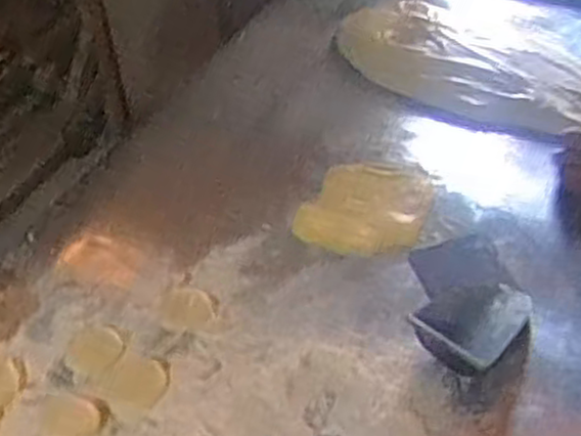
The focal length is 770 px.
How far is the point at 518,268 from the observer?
79.0 centimetres

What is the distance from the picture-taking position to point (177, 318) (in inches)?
29.56

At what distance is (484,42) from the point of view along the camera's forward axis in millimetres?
1092

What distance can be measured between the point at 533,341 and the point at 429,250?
15.0 centimetres

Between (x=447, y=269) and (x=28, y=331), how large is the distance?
0.420 metres

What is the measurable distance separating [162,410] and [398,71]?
58.4cm

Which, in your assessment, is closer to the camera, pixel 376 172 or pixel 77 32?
pixel 376 172

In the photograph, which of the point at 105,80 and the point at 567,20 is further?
the point at 105,80

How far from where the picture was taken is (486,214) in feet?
2.804

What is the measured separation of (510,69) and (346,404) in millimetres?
574

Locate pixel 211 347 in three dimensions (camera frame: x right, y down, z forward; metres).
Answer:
(-0.075, 0.123, 0.729)

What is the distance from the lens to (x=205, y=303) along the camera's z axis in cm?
76.6

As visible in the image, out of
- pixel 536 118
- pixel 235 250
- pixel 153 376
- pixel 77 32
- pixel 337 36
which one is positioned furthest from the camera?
pixel 77 32

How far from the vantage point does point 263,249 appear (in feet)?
2.708

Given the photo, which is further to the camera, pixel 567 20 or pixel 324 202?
pixel 567 20

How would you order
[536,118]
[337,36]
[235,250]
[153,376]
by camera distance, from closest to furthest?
[153,376] < [235,250] < [536,118] < [337,36]

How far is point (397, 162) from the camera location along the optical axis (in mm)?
930

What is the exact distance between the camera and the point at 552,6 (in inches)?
48.31

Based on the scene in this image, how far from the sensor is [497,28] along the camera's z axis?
114.0 centimetres

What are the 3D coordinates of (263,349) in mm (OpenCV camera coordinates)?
(-26, 125, 729)

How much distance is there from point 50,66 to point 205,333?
5.761ft

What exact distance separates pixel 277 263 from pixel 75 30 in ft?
5.189

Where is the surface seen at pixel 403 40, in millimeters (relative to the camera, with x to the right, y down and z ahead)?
(158, -247, 1087)
